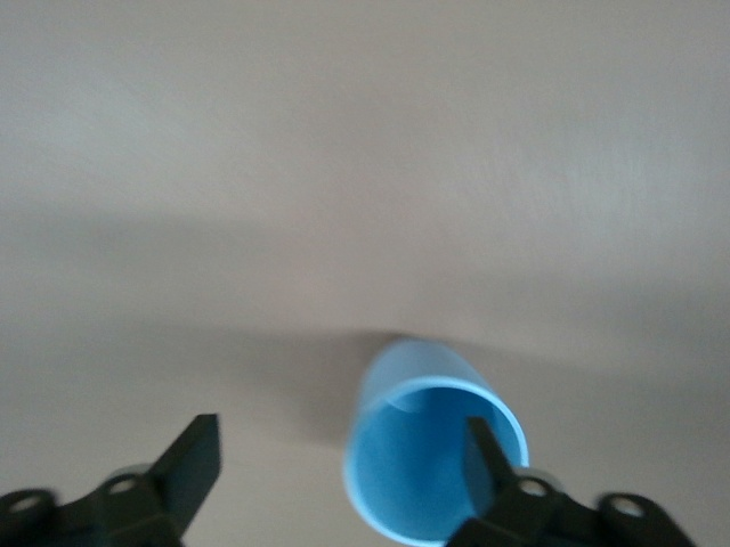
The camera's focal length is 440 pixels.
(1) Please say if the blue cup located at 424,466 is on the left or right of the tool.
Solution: Right
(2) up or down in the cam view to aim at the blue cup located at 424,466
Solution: Down
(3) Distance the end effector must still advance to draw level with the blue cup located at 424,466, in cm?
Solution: 5.7 cm
